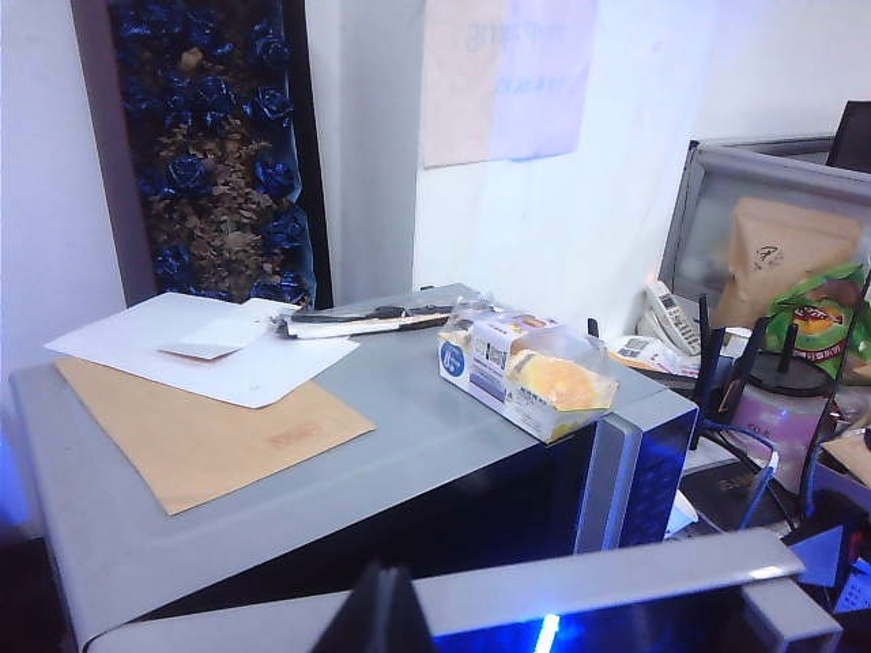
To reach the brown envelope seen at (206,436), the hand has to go left.
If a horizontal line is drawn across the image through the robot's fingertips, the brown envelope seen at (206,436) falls above it.
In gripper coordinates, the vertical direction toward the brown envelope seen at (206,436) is down.
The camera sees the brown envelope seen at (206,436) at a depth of 413 millimetres.
